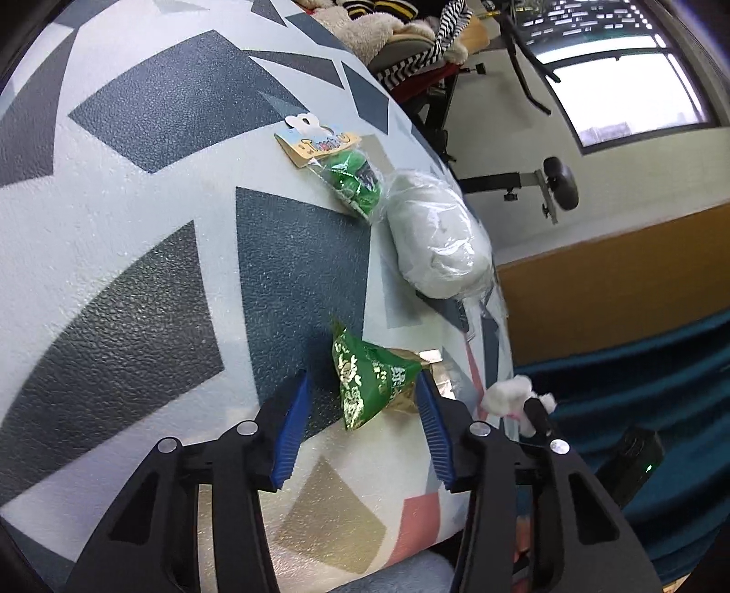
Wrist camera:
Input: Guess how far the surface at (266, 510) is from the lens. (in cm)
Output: 9.1 cm
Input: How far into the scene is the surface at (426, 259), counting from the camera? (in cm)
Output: 18.7 cm
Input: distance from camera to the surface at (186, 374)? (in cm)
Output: 8.6 cm
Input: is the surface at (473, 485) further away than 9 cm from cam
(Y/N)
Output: N
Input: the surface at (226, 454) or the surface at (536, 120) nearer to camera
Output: The surface at (226, 454)
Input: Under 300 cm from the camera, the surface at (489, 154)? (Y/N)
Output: Y
